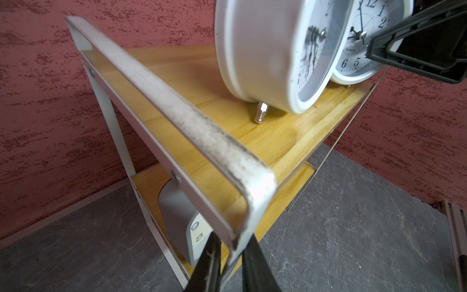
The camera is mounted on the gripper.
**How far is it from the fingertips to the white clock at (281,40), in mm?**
Roughly 97mm

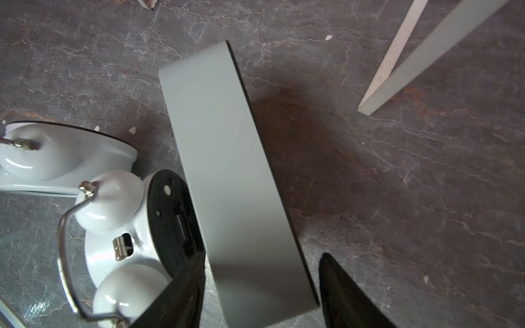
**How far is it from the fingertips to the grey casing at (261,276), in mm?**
Roughly 13mm

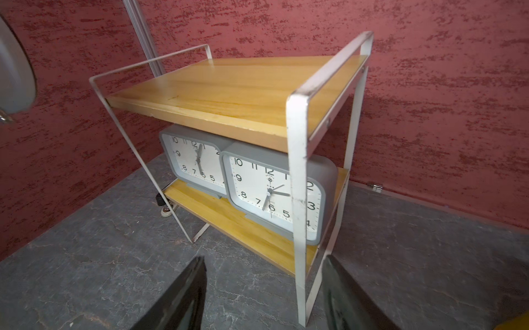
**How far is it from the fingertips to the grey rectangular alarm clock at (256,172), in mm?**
Roughly 153mm

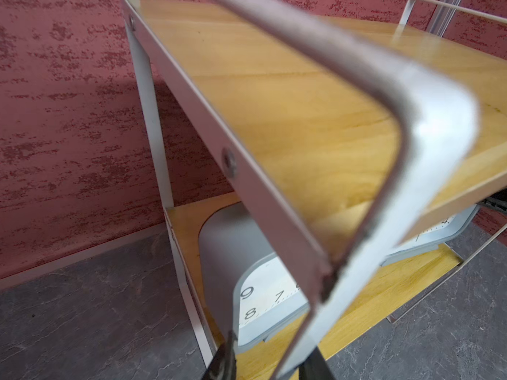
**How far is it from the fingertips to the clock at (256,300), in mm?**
Roughly 59mm

